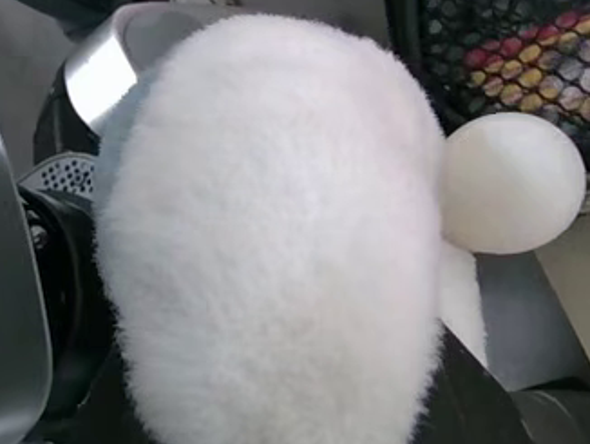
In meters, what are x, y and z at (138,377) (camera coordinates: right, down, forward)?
(-0.013, 0.013, 0.060)

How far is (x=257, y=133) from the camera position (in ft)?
0.20

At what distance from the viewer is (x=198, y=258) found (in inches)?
2.35

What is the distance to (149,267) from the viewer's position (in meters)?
0.06

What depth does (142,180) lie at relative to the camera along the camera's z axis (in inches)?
2.39

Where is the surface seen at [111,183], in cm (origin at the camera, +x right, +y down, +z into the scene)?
(-1.6, -0.3, 6.2)

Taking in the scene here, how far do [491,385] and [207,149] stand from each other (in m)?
0.04

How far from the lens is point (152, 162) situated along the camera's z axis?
0.200 ft

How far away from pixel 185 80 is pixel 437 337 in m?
0.03

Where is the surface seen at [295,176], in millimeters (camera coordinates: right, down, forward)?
(0, -4, 61)

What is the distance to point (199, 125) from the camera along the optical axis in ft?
0.20

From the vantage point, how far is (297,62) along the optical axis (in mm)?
67

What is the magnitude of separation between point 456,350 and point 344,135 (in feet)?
0.08

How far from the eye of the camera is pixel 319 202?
0.203 ft

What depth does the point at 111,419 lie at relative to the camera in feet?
0.20
